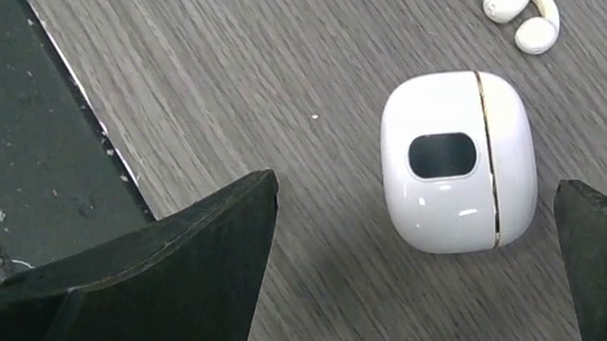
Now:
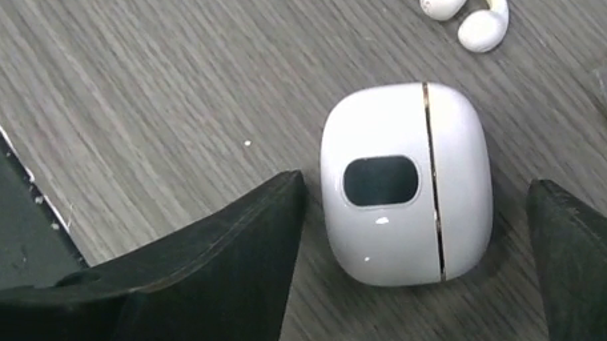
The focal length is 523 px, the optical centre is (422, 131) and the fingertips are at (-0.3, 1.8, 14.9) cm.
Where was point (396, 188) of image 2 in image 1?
[456, 162]
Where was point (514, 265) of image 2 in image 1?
[551, 246]
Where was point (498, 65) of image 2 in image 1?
[546, 68]
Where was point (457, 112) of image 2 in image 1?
[508, 99]
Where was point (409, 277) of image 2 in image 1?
[462, 245]
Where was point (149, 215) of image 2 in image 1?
[216, 174]
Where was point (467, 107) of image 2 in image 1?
[517, 99]
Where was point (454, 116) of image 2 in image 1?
[506, 103]
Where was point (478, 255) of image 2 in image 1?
[523, 228]
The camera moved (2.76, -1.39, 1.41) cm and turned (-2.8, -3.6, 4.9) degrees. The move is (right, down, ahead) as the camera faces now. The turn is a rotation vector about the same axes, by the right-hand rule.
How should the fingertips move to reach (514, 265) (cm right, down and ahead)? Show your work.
Match in image 1: (551, 246)
Lens distortion: small
Corrected for the turn = (551, 246) rotated by (2.8, 3.6, -4.9) degrees = (594, 208)
Parallax in x = 594 - 514 = 80 px
Pixels from centre = 594 - 422 = 172 px
Depth = (focal length × move right - pixels from centre × move ahead) / parallax = (523 × 2.76 - 172 × 1.41) / 80 = (1443.48 - 242.52) / 80 = 1200.96 / 80 = 15.0 cm
Right of the camera = (x - centre x) × depth / focal length = (514 - 422) × 15.0 / 523 = 2.6 cm
Down from the camera = (y - centre y) × depth / focal length = (265 - 131) × 15.0 / 523 = 3.8 cm
Offset = (right, down, depth) - fingertips = (2.6, 3.8, 15.0) - (-0.3, 1.8, 14.9) = (2.9, 2.0, 0.1) cm
Would the fingertips close on that exact spot? maybe
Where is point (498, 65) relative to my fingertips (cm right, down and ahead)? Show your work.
Match in image 1: (546, 68)
Lens distortion: small
Corrected for the turn = (546, 68) rotated by (2.8, 3.6, -4.9) degrees = (575, 29)
Parallax in x = 575 - 498 = 77 px
Pixels from centre = 575 - 422 = 153 px
Depth = (focal length × move right - pixels from centre × move ahead) / parallax = (523 × 2.76 - 153 × 1.41) / 77 = (1443.48 - 215.73) / 77 = 1227.75 / 77 = 15.9 cm
Right of the camera = (x - centre x) × depth / focal length = (498 - 422) × 15.9 / 523 = 2.3 cm
Down from the camera = (y - centre y) × depth / focal length = (65 - 131) × 15.9 / 523 = -2.0 cm
Offset = (right, down, depth) - fingertips = (2.3, -2.0, 15.9) - (-0.3, 1.8, 14.9) = (2.6, -3.8, 1.0) cm
Would the fingertips close on that exact spot? no
